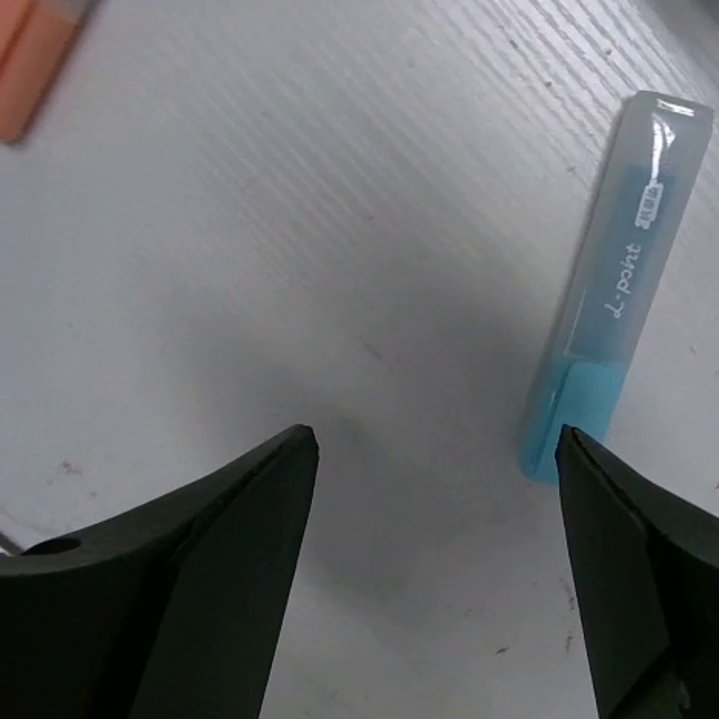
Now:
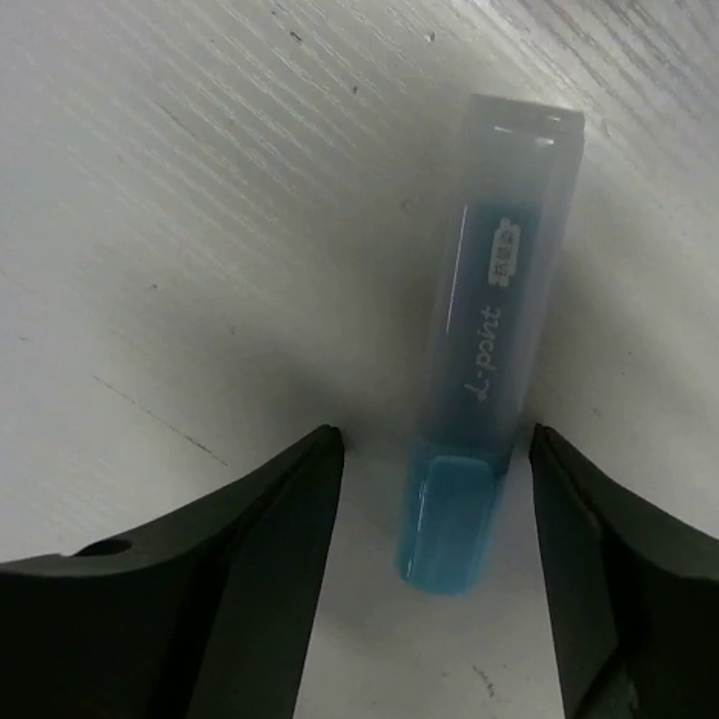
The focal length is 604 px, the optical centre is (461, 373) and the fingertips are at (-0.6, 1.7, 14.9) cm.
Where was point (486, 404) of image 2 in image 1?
[619, 321]
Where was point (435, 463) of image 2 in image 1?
[571, 367]
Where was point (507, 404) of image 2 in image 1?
[634, 325]
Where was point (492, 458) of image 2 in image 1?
[617, 365]
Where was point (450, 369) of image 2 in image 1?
[595, 292]
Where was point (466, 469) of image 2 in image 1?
[597, 372]
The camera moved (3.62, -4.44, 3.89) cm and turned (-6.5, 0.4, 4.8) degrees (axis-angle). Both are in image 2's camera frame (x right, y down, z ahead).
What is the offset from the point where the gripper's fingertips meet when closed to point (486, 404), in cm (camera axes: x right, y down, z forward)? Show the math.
Same point in image 1: (619, 321)
Lens distortion: small
Corrected for the turn = (619, 321) rotated by (6.5, -0.4, -4.8) degrees = (609, 238)
Disparity in y = 238 - 404 = -166 px
Pixels from centre = 238 - 373 = -135 px
Depth = (focal length * move down - pixels from centre * move ahead) / disparity = (604 * (-4.44) - (-135) * 3.89) / (-166) = (-2681.76 - (-525.15)) / (-166) = -2156.61 / (-166) = 13.0 cm
Right of the camera = (x - centre x) * depth / focal length = (486 - 461) * 13.0 / 604 = 0.5 cm
Down from the camera = (y - centre y) * depth / focal length = (404 - 373) * 13.0 / 604 = 0.7 cm
From the fingertips = (right, down, depth) - fingertips = (0.5, 0.7, 13.0) - (-0.6, 1.7, 14.9) = (1.1, -1.0, -1.9) cm
If I closed now, would that point be between the fingertips? no
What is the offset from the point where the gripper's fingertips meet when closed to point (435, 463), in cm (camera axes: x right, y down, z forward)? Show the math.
Same point in image 1: (571, 367)
Lens distortion: small
Corrected for the turn = (571, 367) rotated by (6.5, -0.4, -4.8) degrees = (564, 289)
Disparity in y = 289 - 463 = -174 px
Pixels from centre = 289 - 373 = -84 px
Depth = (focal length * move down - pixels from centre * move ahead) / disparity = (604 * (-4.44) - (-84) * 3.89) / (-174) = (-2681.76 - (-326.76)) / (-174) = -2355 / (-174) = 13.5 cm
Right of the camera = (x - centre x) * depth / focal length = (435 - 461) * 13.5 / 604 = -0.6 cm
Down from the camera = (y - centre y) * depth / focal length = (463 - 373) * 13.5 / 604 = 2.0 cm
From the fingertips = (right, down, depth) - fingertips = (-0.6, 2.0, 13.5) - (-0.6, 1.7, 14.9) = (0.0, 0.3, -1.4) cm
If I closed now, would that point be between the fingertips? yes
